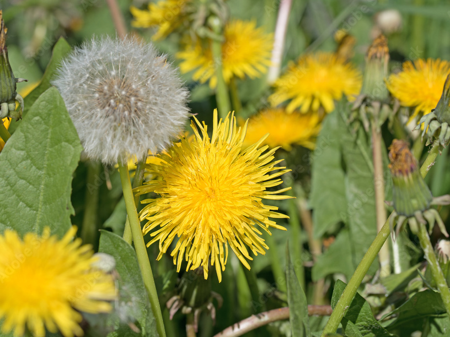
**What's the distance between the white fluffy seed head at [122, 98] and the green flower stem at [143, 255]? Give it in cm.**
4.6 cm.

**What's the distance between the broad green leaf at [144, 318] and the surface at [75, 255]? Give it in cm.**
4.5 cm.

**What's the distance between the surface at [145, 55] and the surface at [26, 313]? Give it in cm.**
9.4 cm.

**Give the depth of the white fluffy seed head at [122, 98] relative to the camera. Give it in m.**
0.220 m.

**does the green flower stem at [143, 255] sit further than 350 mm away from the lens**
No.

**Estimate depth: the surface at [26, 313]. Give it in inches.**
6.6 in.

